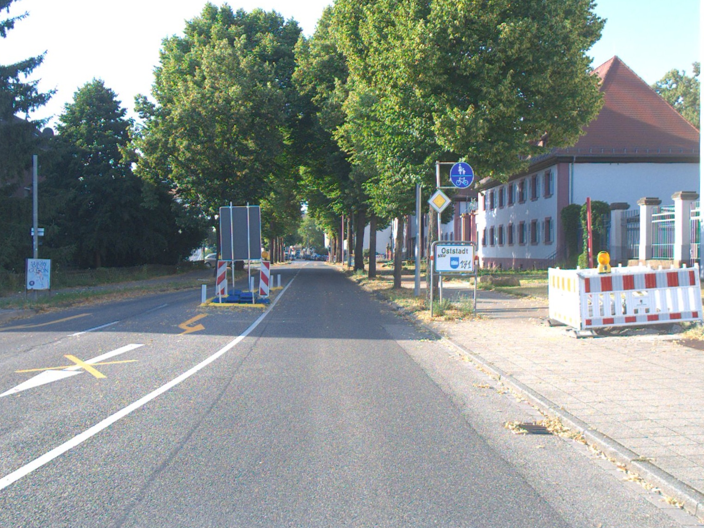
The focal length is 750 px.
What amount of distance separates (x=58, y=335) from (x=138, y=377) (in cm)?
516

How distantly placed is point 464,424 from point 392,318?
11502mm

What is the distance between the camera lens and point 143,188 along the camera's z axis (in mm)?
49852

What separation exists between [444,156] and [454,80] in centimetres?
179

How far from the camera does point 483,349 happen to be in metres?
12.1

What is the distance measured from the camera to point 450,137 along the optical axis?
1814 cm

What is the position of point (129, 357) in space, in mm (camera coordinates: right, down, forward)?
(-3263, 1313, 10965)

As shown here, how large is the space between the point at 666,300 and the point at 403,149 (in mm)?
7214

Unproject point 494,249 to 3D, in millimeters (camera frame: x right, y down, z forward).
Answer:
(12259, -1181, 65439)

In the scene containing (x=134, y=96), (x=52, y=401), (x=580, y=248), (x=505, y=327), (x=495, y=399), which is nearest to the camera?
(x=52, y=401)

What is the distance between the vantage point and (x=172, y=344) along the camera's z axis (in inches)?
504

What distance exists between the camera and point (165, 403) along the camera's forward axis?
7.82m

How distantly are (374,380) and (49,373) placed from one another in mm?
4118

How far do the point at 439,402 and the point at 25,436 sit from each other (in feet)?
13.9

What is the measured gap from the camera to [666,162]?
48338 millimetres

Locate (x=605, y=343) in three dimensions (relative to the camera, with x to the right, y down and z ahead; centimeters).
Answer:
(412, 123, 1238)

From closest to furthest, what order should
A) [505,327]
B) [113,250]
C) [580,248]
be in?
[505,327] → [580,248] → [113,250]

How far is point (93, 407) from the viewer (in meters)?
7.55

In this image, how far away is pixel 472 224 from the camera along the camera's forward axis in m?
74.5

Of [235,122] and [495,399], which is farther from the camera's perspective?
[235,122]

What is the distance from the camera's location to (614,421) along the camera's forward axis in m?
7.06

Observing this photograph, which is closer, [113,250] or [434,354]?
[434,354]

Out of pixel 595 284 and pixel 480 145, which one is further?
pixel 480 145
